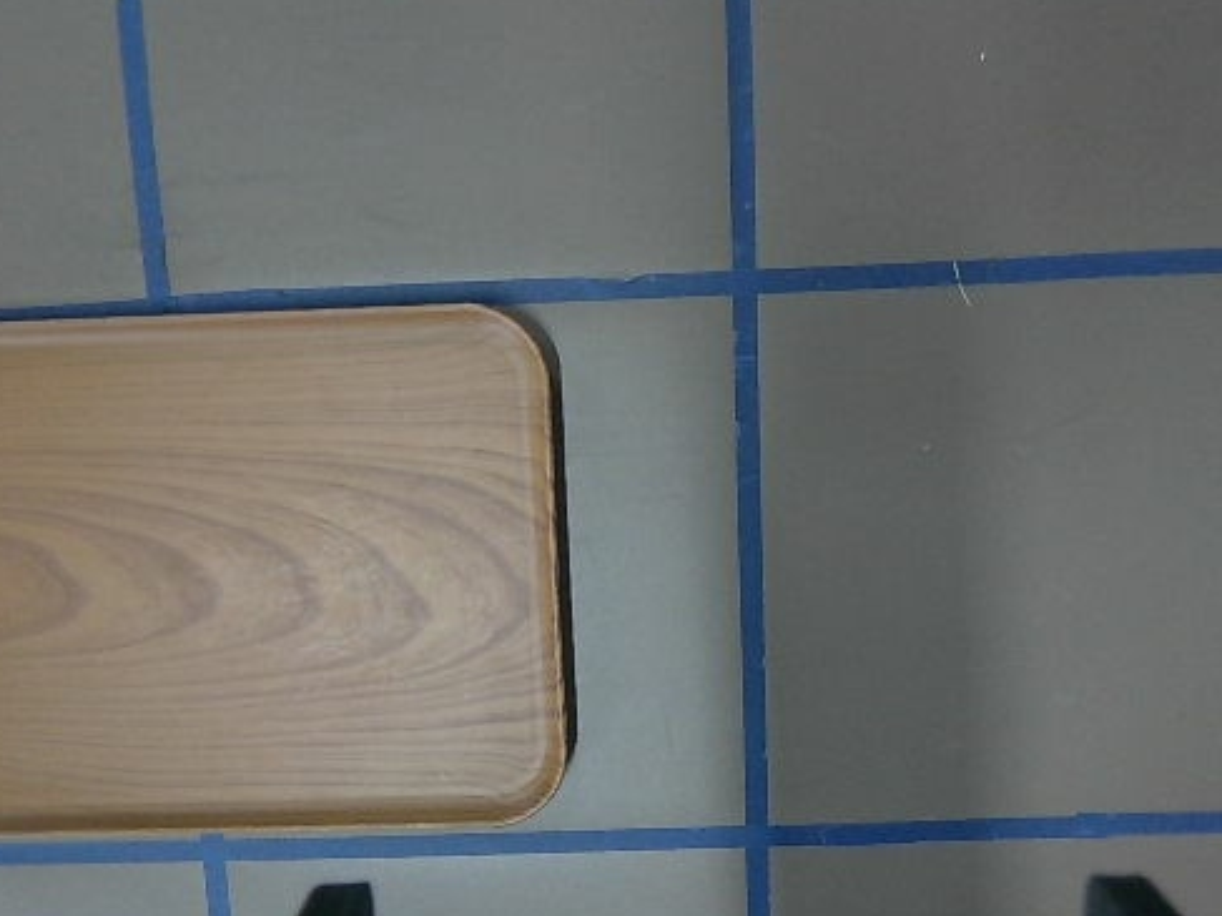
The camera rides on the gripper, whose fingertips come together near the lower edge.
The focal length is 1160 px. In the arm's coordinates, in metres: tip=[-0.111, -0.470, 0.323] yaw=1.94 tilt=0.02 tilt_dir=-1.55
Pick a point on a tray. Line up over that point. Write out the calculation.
Tray: at (191, 573)
Where the gripper would land: (685, 543)
Offset right in the picture ≈ -0.213 m
Offset up in the picture ≈ -0.009 m
Picture right, in the arm's axes = (cos(yaw), sin(yaw)) = (cos(1.94), sin(1.94)) = (-0.361, 0.933)
Picture up, in the arm's axes = (-sin(yaw), cos(yaw)) = (-0.933, -0.361)
Move = offset right × picture right + offset up × picture up = -0.213 × (-0.361, 0.933) + (-0.009) × (-0.933, -0.361) = (0.085, -0.195) m
Goal = tip + move = (-0.111, -0.470) + (0.085, -0.195) = (-0.026, -0.665) m
Distance to move = √(0.085² + (-0.195)²) = 0.213 m
Lined up before the move (within 0.02 m)? 0.213 ≥ 0.02, so no
